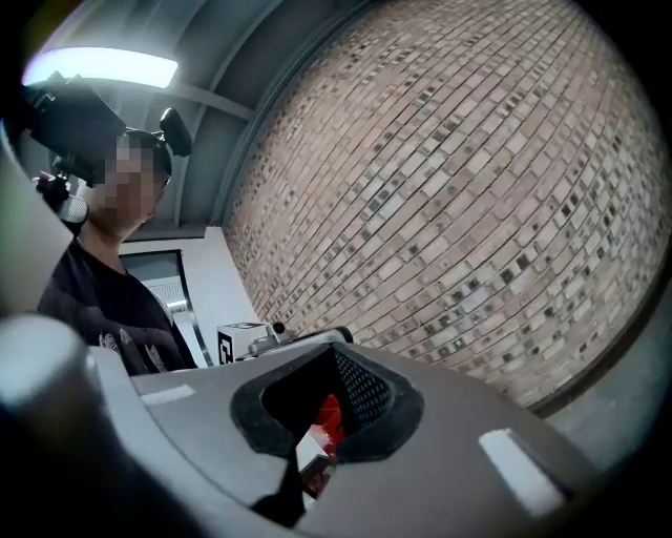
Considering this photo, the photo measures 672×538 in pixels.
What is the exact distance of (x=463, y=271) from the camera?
0.485 m

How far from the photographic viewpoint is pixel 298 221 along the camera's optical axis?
919mm

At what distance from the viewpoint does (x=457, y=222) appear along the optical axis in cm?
48.0

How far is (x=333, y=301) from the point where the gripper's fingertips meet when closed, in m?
0.742

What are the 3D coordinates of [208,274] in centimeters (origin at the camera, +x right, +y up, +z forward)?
(-131.8, -9.5, 140.5)

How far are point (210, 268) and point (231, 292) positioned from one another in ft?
1.276

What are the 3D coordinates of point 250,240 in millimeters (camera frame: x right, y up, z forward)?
(-737, 224, 1288)

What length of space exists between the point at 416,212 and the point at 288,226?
29.35 inches

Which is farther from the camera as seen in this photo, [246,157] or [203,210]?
[203,210]

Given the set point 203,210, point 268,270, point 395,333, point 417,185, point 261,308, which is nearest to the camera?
point 417,185

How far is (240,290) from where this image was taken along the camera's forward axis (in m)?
1.442

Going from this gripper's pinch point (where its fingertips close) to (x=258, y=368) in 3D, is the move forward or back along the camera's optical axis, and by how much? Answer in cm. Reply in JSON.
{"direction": "back", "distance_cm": 4.1}

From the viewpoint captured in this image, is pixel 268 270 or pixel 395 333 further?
pixel 268 270

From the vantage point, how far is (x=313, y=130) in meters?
0.790

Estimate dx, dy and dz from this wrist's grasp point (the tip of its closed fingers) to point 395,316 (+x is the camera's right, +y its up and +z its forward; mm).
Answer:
(273, -171, 546)

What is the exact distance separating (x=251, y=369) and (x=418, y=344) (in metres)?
0.731

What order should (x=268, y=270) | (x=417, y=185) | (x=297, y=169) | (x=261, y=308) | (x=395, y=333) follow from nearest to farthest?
(x=417, y=185)
(x=395, y=333)
(x=297, y=169)
(x=268, y=270)
(x=261, y=308)

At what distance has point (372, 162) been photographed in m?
0.629

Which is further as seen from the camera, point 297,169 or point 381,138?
point 297,169

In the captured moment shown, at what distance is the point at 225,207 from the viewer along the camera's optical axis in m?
1.572

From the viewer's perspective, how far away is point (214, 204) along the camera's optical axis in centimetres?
154.8

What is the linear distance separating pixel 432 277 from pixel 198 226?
2374 mm

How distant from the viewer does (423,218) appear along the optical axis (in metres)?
0.548

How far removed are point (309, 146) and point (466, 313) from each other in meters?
1.159

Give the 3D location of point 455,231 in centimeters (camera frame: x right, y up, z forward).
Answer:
(43.7, 12.3, 48.8)

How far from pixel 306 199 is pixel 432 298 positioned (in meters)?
0.814

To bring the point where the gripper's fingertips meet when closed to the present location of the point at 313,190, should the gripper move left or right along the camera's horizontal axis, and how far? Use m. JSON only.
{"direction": "left", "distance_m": 0.111}
